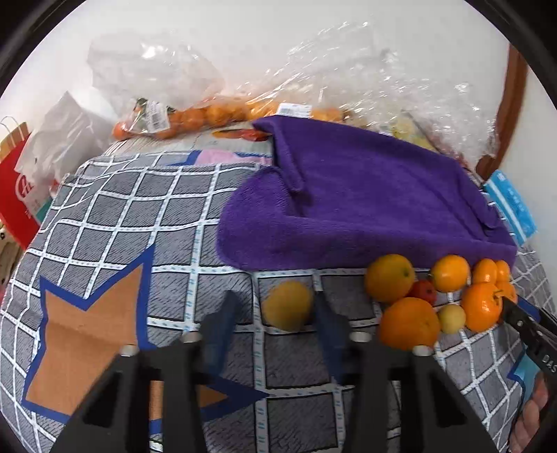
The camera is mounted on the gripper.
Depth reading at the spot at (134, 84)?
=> Depth: 146 mm.
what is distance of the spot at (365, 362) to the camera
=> Depth: 62 mm.
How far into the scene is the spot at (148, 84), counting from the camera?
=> Estimated at 154 mm.
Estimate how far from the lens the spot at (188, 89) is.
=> I'd estimate 190 mm.
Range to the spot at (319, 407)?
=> 84 mm, roughly.
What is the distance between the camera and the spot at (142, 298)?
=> Depth: 114 mm.
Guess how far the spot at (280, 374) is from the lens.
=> Close to 96 mm.
